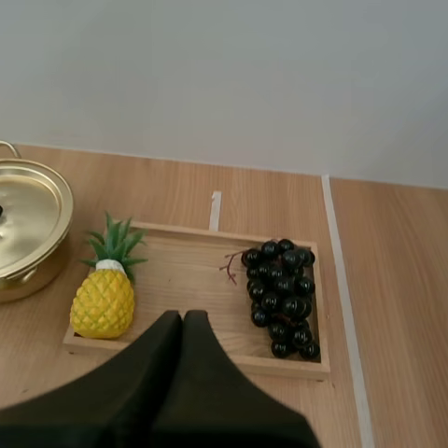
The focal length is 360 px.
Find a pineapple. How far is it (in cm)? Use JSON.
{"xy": [102, 312], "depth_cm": 33.0}
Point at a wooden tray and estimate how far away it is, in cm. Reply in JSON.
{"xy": [180, 279], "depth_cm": 42.1}
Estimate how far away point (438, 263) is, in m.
0.473
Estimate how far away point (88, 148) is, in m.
0.558
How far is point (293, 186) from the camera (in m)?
0.546
